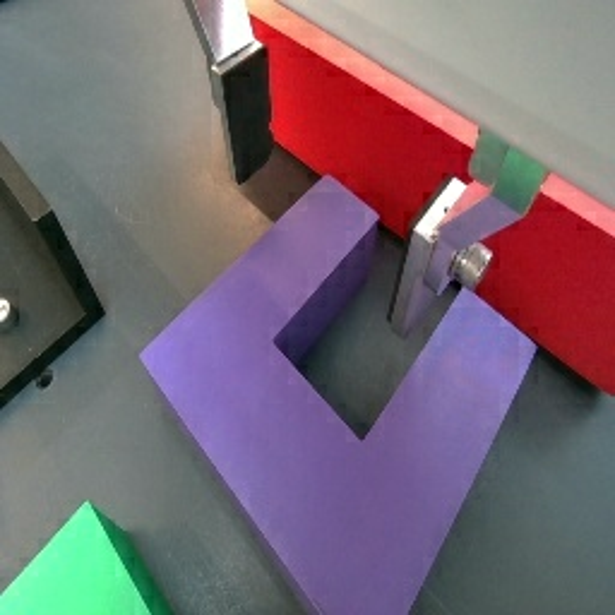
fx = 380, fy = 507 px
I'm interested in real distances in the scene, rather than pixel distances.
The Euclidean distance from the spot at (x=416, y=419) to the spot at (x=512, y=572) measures 2.2 in.
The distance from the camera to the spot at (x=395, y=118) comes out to 6.3 in.
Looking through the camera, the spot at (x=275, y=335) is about 5.2 in away.
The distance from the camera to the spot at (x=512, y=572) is 5.0 in.
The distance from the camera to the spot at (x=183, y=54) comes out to 10.7 in.
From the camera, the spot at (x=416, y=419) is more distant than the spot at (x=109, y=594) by 0.9 in.
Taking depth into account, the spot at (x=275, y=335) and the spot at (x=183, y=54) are 8.5 in apart.
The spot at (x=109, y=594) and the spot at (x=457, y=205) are 4.8 in apart.
